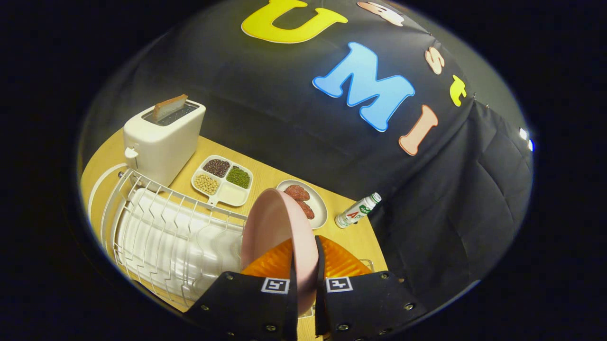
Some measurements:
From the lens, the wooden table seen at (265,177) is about 516 millimetres away.
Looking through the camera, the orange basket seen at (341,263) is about 88 millimetres away.
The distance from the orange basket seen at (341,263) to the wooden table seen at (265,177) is 463 millimetres.
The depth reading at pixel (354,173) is 690 millimetres.
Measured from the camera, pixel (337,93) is 442 millimetres away.
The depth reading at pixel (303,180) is 671 millimetres.
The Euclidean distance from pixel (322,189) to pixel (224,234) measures 475 millimetres.
